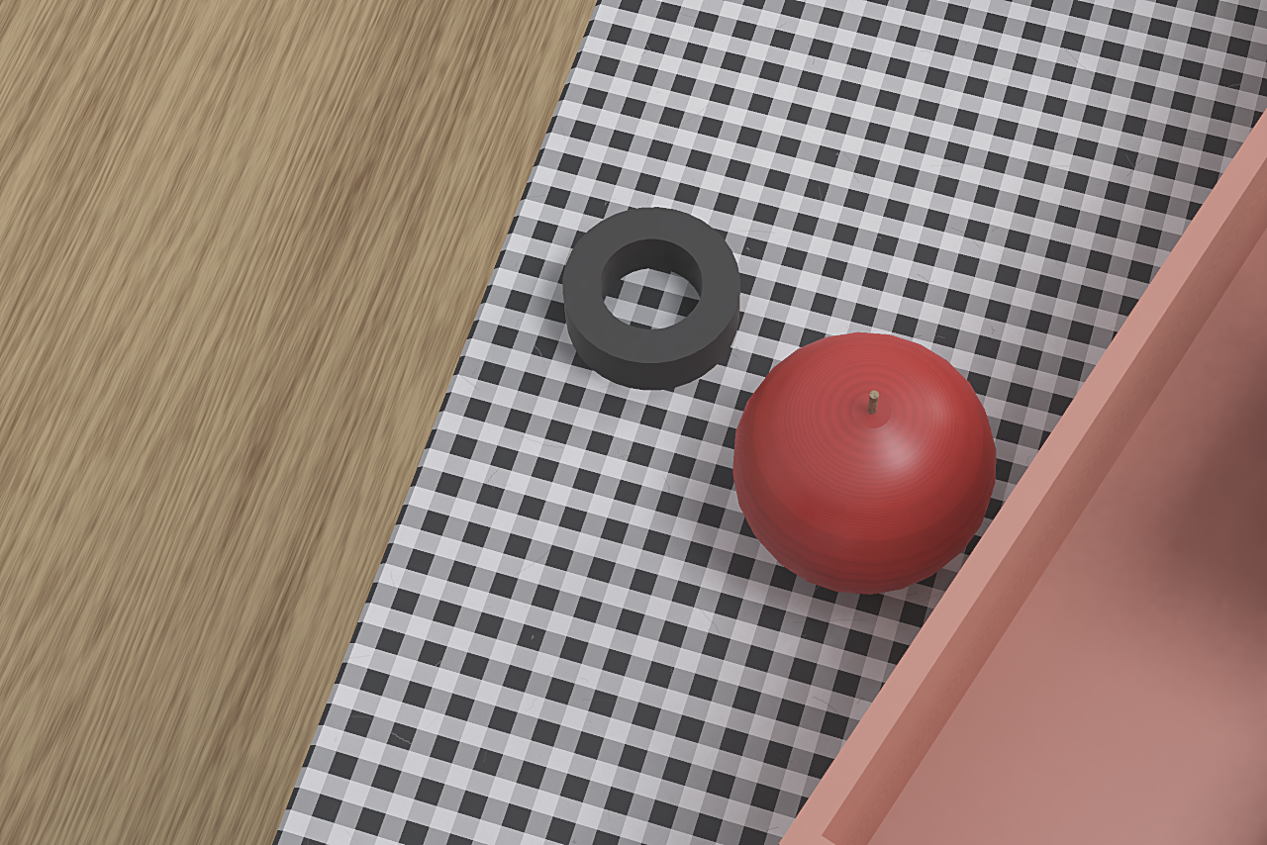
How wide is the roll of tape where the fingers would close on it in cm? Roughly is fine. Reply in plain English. Around 5 centimetres across.
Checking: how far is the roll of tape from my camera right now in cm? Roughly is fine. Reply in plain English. Roughly 73 centimetres from the viewpoint.
